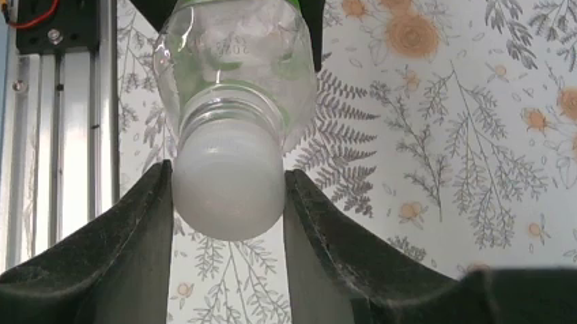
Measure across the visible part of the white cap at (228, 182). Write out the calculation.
Real size ≈ 3.3 cm
Edges: (228, 119), (228, 240)
Apparent size = 240 - 119 = 121 px
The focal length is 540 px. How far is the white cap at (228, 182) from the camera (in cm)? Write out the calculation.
Distance = focal length * real size / apparent size = 540 * 3.3 / 121 = 14.7 cm
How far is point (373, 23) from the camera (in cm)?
46.7
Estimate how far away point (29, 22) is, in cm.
45.5
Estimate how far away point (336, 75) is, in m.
0.448
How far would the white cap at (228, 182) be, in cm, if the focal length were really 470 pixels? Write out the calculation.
Distance = focal length * real size / apparent size = 470 * 3.3 / 121 = 12.8 cm
